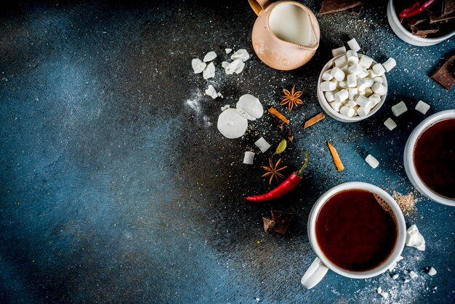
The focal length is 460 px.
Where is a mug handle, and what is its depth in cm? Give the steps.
Position in the image: (314, 273)
Edge pixels: (305, 286), (322, 262)
Size in pixels = √((322 − 305)² + (286 − 262)²) = 29 px
True size ≈ 2.8 cm
Depth = focal length × true size ÷ size in pixels = 460 × 2.8 ÷ 29 = 44.4 cm
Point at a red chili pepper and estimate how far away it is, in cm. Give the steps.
Position in the image: (283, 185)
Edge pixels: (251, 201), (307, 164)
Size in pixels = √((307 − 251)² + (201 − 164)²) = 67 px
True size ≈ 7.3 cm
Depth = focal length × true size ÷ size in pixels = 460 × 7.3 ÷ 67 = 50.1 cm
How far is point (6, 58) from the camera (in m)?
0.525
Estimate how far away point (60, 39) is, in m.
0.521
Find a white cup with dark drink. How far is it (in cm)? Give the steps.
Position in the image: (354, 233)
Edge pixels: (302, 281), (392, 198)
Size in pixels = √((392 − 302)² + (281 − 198)²) = 122 px
True size ≈ 12.3 cm
Depth = focal length × true size ÷ size in pixels = 460 × 12.3 ÷ 122 = 46.4 cm
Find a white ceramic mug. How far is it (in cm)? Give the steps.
Position in the image: (325, 262)
Edge pixels: (302, 279), (394, 201)
Size in pixels = √((394 − 302)² + (279 − 201)²) = 121 px
True size ≈ 11.8 cm
Depth = focal length × true size ÷ size in pixels = 460 × 11.8 ÷ 121 = 44.9 cm
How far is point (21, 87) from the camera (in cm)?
52.5
